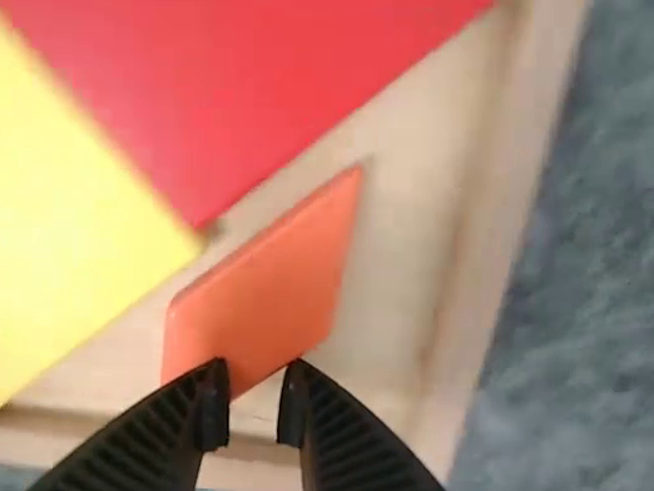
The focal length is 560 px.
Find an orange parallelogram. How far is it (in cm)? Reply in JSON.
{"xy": [266, 289], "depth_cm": 11.7}
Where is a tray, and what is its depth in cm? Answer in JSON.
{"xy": [505, 238], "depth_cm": 11.9}
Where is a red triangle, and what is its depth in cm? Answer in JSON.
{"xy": [228, 77], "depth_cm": 10.2}
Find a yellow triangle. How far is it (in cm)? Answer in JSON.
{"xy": [40, 226], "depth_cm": 11.5}
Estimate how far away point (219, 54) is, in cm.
10.0
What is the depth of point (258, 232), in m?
0.119
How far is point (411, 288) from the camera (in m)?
0.124
